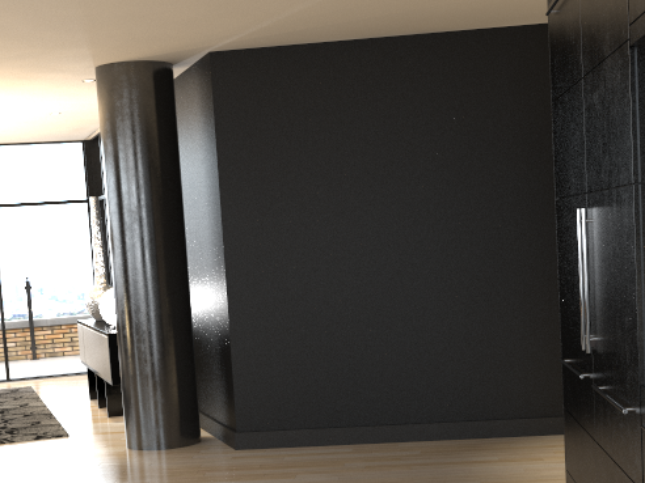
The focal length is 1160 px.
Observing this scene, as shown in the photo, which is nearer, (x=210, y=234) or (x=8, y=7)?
(x=8, y=7)

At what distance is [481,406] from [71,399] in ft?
16.2

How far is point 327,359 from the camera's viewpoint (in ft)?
26.0

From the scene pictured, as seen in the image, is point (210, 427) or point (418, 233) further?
point (210, 427)

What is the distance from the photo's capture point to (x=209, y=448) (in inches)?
319

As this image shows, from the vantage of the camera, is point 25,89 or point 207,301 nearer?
point 207,301

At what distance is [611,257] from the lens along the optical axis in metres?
3.18

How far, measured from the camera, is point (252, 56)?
795 centimetres

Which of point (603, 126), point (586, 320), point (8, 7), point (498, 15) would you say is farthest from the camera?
point (498, 15)

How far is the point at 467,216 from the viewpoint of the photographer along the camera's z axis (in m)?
7.87

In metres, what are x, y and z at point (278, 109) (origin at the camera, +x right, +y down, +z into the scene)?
(-0.30, -0.88, 7.95)

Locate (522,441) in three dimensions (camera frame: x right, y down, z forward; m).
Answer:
(1.33, 1.33, 7.65)

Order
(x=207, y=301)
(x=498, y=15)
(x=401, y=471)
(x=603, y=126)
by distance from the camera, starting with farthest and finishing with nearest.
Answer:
(x=207, y=301) → (x=498, y=15) → (x=401, y=471) → (x=603, y=126)

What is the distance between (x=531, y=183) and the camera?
7839mm

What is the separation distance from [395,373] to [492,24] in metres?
2.38

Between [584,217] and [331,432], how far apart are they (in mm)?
4681

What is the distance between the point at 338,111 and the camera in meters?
7.92

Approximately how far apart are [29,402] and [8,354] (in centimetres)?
232

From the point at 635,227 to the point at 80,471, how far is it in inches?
214

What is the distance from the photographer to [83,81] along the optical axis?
896 cm

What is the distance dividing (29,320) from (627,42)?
11392mm

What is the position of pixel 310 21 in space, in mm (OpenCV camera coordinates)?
(-79, -1314, 7169)

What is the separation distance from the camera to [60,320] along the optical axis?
1350cm
